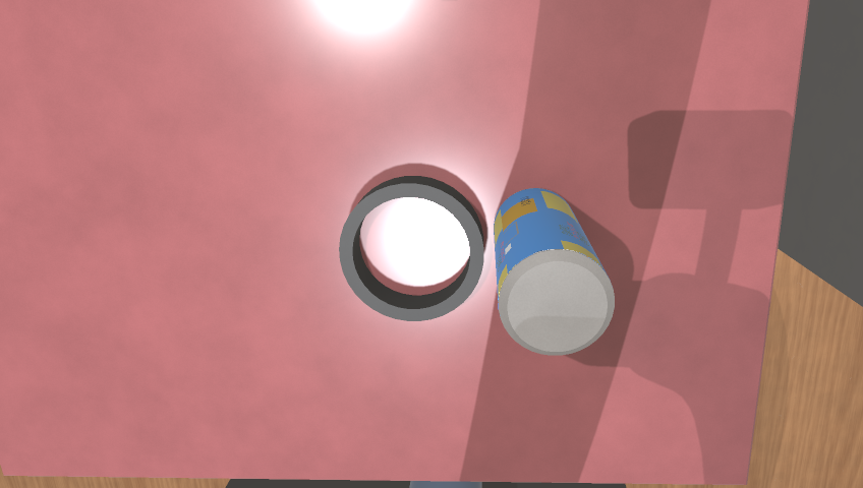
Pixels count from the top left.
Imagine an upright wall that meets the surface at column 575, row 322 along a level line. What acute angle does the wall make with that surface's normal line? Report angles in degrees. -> About 0 deg.
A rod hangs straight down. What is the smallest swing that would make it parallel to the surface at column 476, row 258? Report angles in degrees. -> About 90 deg.
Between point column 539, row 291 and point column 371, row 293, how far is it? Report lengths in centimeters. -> About 16 cm.
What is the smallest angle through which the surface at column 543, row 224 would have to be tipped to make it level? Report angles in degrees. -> About 90 deg.
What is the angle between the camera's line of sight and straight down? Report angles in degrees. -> About 18 deg.
